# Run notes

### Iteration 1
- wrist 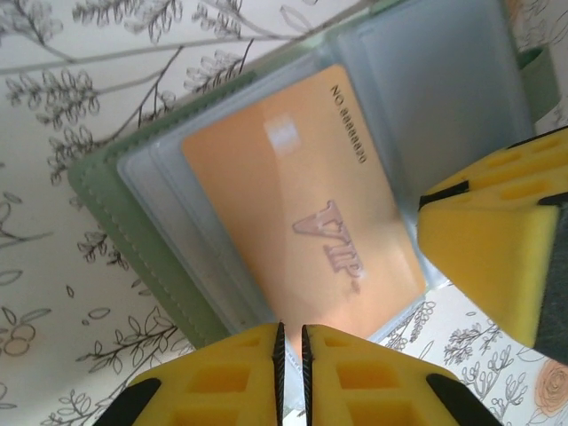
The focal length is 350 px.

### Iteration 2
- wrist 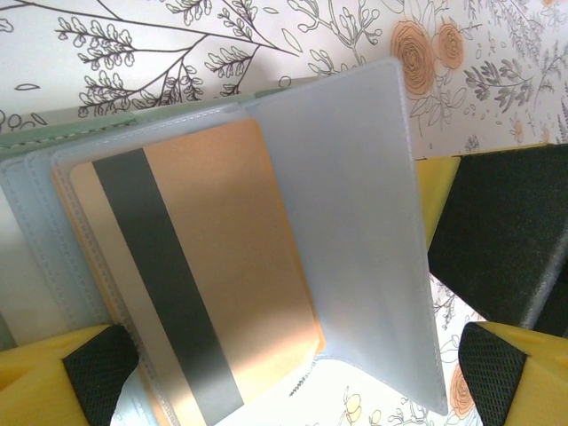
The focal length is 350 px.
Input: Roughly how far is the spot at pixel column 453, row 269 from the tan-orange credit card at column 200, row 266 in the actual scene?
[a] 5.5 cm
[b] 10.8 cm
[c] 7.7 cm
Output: [c] 7.7 cm

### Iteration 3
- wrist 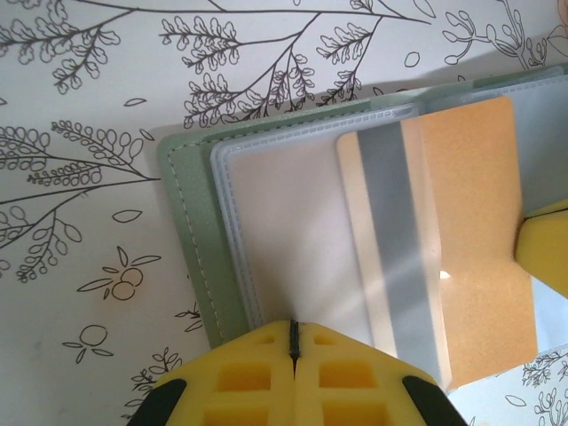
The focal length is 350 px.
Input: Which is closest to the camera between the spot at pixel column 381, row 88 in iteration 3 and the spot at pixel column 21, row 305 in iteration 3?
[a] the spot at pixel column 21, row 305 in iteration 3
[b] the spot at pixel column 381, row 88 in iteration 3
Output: [a] the spot at pixel column 21, row 305 in iteration 3
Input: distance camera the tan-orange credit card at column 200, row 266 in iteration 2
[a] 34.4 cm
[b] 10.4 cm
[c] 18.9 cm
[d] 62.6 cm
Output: [b] 10.4 cm
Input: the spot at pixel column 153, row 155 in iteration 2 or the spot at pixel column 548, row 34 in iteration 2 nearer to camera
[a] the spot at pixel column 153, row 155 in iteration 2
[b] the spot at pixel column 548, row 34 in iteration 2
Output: [a] the spot at pixel column 153, row 155 in iteration 2
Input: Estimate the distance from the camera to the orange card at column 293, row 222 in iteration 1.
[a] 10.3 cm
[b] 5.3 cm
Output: [a] 10.3 cm
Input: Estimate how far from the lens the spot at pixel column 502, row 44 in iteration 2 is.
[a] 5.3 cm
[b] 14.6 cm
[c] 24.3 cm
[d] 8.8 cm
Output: [c] 24.3 cm
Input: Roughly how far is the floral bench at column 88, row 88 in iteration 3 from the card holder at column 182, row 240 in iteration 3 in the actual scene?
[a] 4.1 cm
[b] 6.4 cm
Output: [a] 4.1 cm
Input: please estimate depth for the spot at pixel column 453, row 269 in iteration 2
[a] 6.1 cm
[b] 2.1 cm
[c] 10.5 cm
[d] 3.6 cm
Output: [c] 10.5 cm
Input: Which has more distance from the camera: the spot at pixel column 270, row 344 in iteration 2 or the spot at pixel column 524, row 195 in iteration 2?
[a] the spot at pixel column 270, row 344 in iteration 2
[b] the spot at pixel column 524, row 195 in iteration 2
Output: [a] the spot at pixel column 270, row 344 in iteration 2
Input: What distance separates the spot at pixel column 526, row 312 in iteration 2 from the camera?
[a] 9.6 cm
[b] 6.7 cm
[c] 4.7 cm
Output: [a] 9.6 cm
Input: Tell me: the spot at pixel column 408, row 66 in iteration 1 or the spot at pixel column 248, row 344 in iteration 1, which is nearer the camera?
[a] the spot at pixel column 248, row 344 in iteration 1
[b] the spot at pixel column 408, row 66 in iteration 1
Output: [a] the spot at pixel column 248, row 344 in iteration 1
